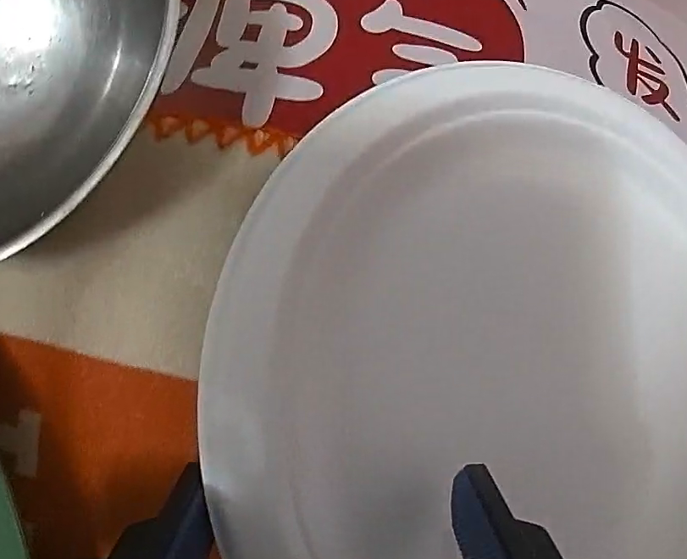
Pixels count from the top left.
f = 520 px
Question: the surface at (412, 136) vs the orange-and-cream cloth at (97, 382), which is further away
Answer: the surface at (412, 136)

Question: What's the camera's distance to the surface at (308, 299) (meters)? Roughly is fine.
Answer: 0.13 m

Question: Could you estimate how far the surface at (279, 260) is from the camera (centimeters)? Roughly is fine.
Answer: 12 cm

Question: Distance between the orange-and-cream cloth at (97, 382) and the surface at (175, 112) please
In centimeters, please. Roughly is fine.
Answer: 8 cm

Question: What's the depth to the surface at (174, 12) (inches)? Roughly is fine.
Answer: 4 in

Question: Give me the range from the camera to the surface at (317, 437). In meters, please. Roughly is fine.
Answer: 0.12 m

